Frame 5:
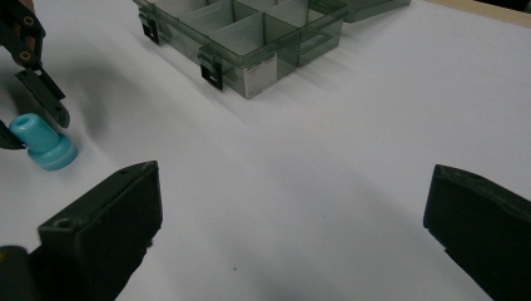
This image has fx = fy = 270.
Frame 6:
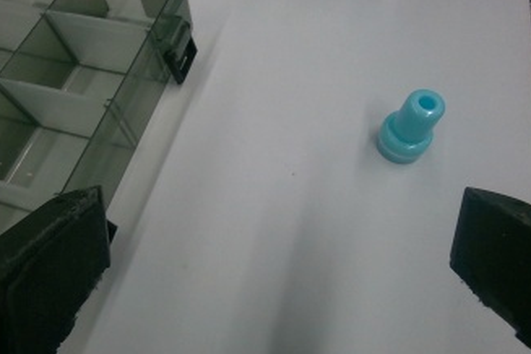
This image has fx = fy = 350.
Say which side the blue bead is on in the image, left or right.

right

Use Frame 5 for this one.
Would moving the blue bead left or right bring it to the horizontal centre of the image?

right

